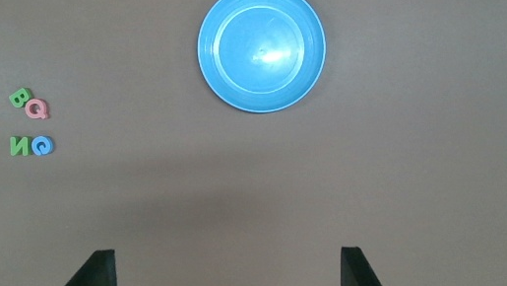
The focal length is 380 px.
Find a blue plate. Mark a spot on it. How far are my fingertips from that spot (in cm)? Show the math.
Where the fingertips would meet: pixel (228, 254), depth ≈ 16.4 cm
Blue plate: pixel (261, 35), depth ≈ 60.2 cm
Ahead = object depth − fingertip depth = 60.2 − 16.4 = 43.8 cm
Right of the fingertips ≈ 2.3 cm
Down from the fingertips ≈ -18.6 cm
Straight-line distance = √(ahead² + right² + down²) = √(43.8² + 2.3² + (-18.6)²) = 47.6 cm
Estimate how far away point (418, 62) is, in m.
0.60
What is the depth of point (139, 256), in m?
0.64
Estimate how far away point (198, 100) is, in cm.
62.0
